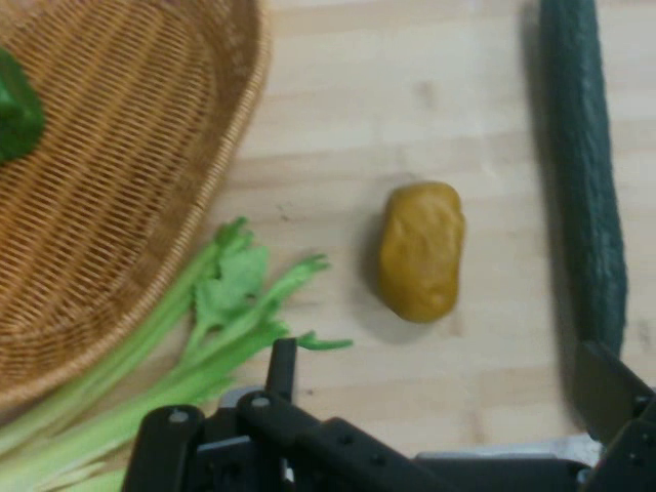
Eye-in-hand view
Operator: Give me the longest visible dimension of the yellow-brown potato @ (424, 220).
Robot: 8.8 centimeters
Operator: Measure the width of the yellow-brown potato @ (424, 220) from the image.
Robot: 5.0 centimeters
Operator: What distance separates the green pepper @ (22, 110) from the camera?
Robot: 40.2 centimeters
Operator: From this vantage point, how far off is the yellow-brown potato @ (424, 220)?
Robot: 38.3 centimeters
